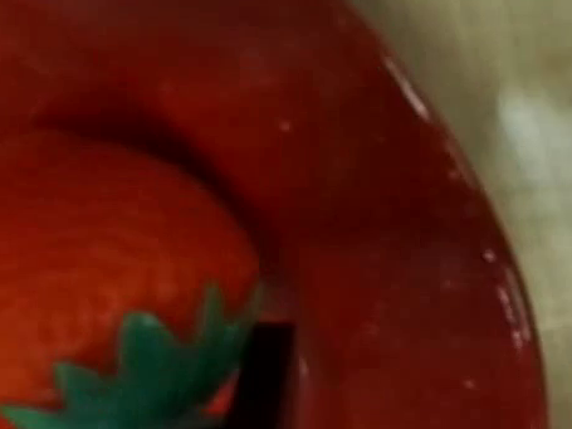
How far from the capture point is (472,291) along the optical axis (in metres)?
0.14

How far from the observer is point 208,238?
0.457 feet

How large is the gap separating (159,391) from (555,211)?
0.235ft

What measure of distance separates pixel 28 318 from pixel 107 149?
1.12 inches

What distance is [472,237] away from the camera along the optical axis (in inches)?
5.43

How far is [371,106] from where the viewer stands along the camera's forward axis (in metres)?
0.13

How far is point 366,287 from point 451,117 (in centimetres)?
3.1

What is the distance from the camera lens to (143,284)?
13.3cm

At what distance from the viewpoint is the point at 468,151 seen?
0.15 m

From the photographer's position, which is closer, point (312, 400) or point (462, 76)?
point (462, 76)

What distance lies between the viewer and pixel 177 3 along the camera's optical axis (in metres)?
0.13

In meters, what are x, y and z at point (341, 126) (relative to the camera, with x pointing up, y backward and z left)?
(0.013, -0.134, -0.008)

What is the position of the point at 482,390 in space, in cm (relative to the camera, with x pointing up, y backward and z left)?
(-3.0, -15.3, -3.3)

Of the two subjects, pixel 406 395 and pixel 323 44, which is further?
pixel 406 395

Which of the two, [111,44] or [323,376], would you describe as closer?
[111,44]

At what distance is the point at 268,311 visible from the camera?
0.523ft
